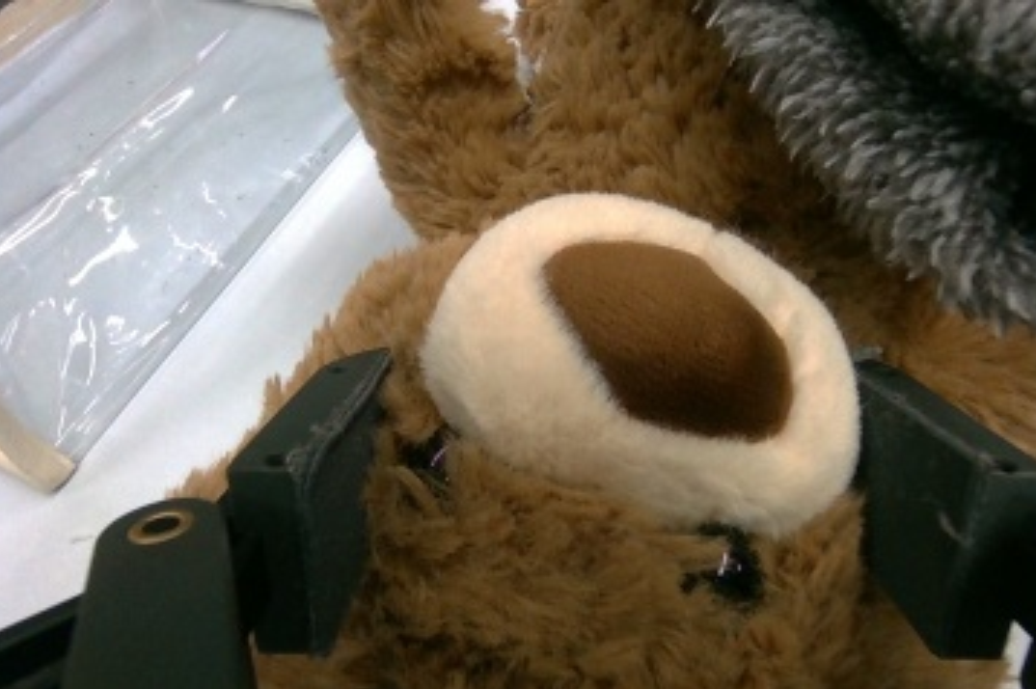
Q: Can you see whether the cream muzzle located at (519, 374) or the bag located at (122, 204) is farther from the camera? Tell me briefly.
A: The bag, it's more distant.
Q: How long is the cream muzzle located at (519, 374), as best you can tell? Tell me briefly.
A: Probably 55 mm.
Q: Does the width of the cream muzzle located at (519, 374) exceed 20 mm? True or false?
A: True.
